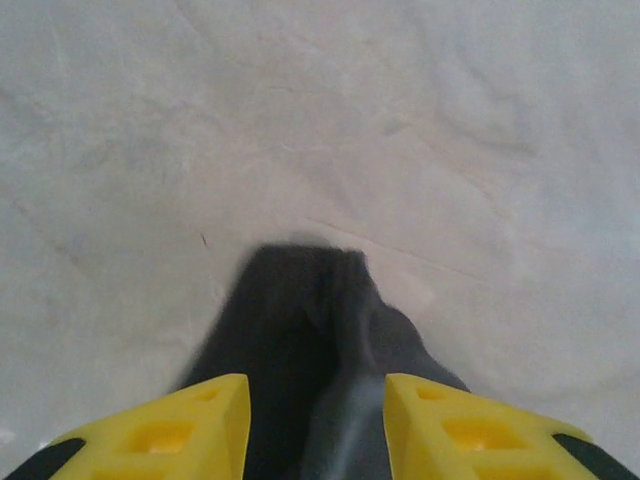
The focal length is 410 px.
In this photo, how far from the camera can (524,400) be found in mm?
233

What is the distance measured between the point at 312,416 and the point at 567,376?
180 millimetres

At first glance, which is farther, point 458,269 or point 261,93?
point 458,269

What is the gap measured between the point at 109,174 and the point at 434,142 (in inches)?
5.13

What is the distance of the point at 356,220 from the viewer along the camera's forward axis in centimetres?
16.9

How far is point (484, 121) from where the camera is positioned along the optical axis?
0.621 ft

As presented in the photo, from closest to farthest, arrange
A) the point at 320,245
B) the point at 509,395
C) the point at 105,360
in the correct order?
the point at 105,360 < the point at 320,245 < the point at 509,395

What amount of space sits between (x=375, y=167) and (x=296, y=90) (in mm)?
45

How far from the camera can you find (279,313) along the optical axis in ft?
0.522

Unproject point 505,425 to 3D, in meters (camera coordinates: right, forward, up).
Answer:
(0.031, 0.067, -0.031)

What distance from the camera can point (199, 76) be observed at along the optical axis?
0.443 ft

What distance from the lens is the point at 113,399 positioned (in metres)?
0.139

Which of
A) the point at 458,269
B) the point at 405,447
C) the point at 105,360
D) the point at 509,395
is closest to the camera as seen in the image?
the point at 405,447

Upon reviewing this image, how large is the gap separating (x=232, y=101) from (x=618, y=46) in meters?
0.216

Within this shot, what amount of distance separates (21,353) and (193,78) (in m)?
0.105

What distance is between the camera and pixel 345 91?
0.158m

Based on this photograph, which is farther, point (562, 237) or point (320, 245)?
point (562, 237)

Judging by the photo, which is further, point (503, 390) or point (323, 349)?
point (503, 390)

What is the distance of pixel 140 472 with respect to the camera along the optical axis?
5.7 centimetres

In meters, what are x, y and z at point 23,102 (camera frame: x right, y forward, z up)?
(-0.087, 0.116, 0.040)

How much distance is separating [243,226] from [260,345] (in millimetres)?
47

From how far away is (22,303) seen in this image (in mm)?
123

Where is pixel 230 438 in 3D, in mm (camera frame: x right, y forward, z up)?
(-16, 73, -36)
